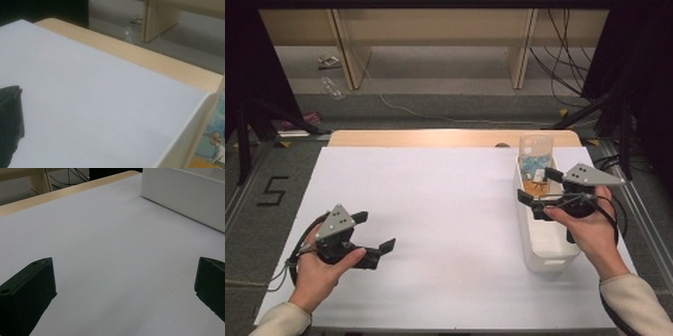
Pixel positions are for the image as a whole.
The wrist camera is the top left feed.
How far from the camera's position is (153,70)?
466 millimetres

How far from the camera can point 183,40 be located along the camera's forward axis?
199.7cm

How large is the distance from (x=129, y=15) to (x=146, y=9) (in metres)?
0.676

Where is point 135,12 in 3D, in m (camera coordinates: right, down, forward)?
(0.245, -0.761, 2.450)

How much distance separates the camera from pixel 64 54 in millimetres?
481

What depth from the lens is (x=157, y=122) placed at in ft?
1.063

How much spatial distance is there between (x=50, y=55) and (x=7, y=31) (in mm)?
183

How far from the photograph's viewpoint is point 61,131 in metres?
0.311

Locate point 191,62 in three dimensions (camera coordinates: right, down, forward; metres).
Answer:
(0.573, -0.160, 1.714)

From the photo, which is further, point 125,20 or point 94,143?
point 125,20

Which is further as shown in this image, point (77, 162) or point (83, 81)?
point (83, 81)

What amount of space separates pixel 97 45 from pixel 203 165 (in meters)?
0.393

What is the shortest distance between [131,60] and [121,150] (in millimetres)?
255

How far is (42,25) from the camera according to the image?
646mm

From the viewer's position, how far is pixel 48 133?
1.011 ft

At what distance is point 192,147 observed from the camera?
0.756 feet

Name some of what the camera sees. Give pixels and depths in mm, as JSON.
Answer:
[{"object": "painted case", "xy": [210, 165], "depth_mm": 222}]

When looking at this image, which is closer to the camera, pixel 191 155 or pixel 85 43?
pixel 191 155
